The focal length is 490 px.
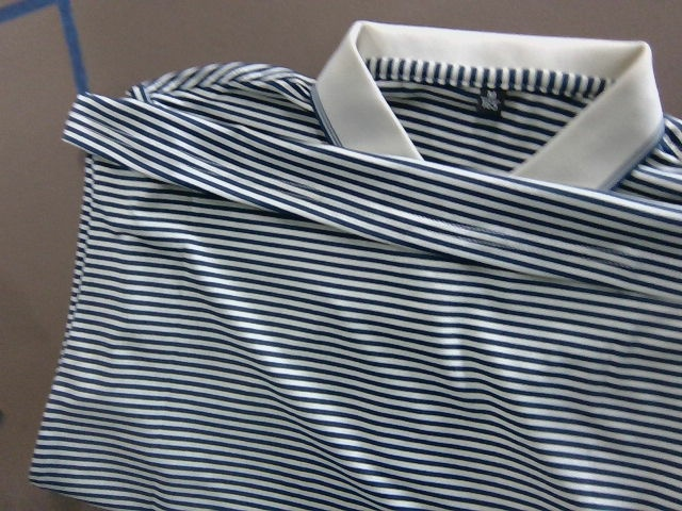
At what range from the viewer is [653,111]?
26.5cm

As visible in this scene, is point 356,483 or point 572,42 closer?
point 572,42

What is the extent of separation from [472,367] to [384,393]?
0.181 feet

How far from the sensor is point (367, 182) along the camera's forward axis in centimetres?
29.4

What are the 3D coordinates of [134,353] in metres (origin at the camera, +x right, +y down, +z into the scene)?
(-0.136, 0.066, 0.322)

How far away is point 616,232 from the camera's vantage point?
0.899 feet

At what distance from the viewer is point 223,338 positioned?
0.31m

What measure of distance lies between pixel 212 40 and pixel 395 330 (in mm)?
211

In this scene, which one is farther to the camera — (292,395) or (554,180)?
(292,395)

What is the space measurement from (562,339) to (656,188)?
0.324 feet

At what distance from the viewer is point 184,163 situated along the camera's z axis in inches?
11.93

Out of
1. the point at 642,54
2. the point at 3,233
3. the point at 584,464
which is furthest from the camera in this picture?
the point at 3,233

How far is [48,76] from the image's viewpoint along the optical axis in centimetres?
32.5

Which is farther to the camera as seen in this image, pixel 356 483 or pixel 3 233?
pixel 3 233

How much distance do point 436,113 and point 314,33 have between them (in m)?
0.09

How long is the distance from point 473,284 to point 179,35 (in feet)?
0.78

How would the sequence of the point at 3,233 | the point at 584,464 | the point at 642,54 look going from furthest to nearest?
the point at 3,233, the point at 584,464, the point at 642,54

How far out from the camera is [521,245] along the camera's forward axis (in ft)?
0.93

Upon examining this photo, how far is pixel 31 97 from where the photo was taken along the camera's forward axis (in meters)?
0.33

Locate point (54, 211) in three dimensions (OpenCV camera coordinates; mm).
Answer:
(-193, -29, 331)

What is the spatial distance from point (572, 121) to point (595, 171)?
3.1 centimetres

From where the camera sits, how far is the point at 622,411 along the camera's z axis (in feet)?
0.92

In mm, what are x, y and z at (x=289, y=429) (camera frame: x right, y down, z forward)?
(-33, 111, 310)
